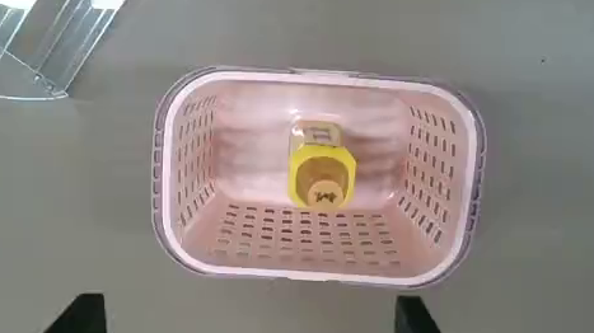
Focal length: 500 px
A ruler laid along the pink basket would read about 11.7 inches.
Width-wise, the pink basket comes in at 7.7 inches.
